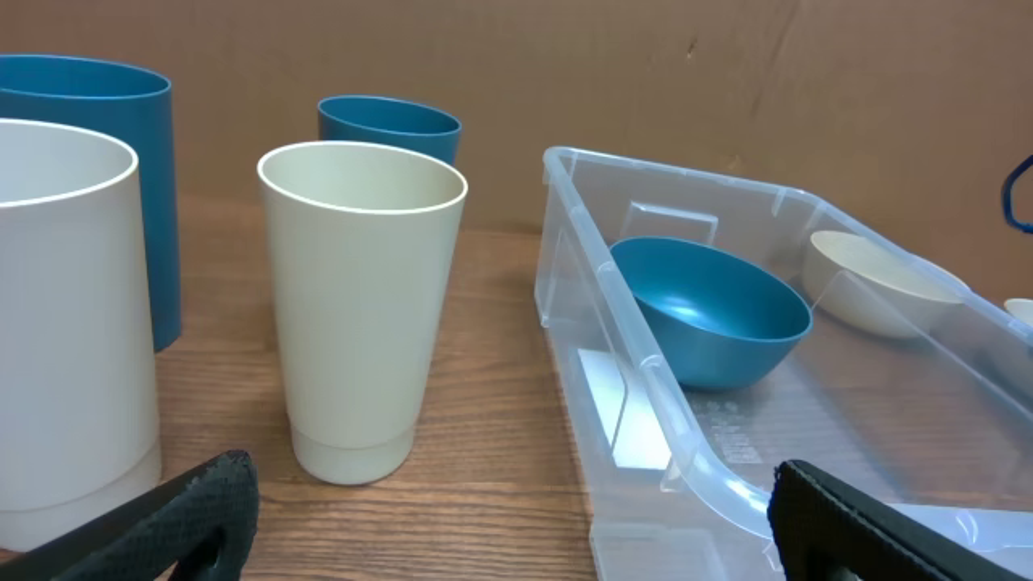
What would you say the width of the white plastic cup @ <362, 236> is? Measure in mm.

73 mm.

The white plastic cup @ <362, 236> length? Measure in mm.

178 mm.

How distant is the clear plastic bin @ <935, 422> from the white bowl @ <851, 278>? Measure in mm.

130 mm.

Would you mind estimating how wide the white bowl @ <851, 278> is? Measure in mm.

61 mm.

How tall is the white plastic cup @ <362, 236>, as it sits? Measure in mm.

165 mm.

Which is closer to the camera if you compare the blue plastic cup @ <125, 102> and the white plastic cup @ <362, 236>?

The white plastic cup.

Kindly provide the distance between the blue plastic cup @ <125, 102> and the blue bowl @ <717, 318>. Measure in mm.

449 mm.

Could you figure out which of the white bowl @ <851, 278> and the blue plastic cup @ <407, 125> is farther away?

The white bowl.

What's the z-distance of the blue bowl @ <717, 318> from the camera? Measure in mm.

471 mm.

